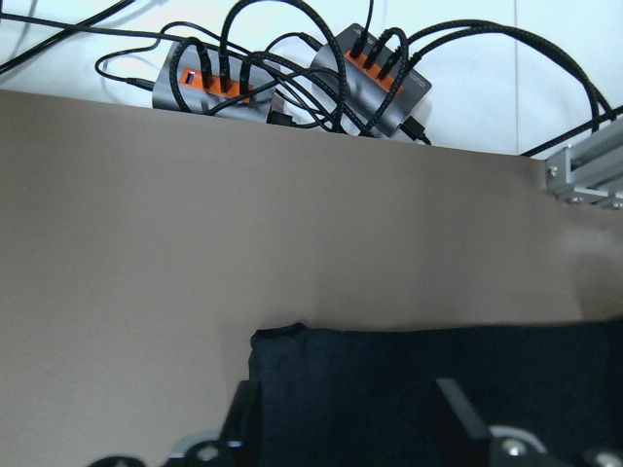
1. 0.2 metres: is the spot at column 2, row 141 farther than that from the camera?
yes
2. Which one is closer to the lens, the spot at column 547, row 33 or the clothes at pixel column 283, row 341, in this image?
Checking the spot at column 547, row 33 against the clothes at pixel column 283, row 341, the one with less depth is the clothes at pixel column 283, row 341.
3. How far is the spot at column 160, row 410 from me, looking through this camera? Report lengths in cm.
Relative to the camera, the spot at column 160, row 410 sits at a depth of 24.6 centimetres.
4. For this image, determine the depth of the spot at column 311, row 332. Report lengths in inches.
Looking through the camera, the spot at column 311, row 332 is about 10.2 inches away.
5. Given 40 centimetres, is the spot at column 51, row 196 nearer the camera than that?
yes
